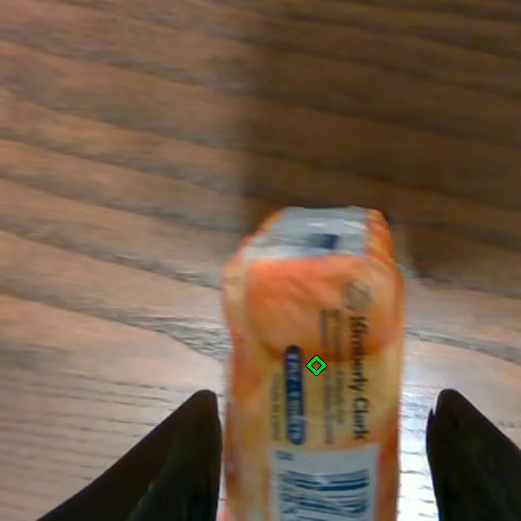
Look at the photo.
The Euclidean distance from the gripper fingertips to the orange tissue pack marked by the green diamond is 2.7 cm.
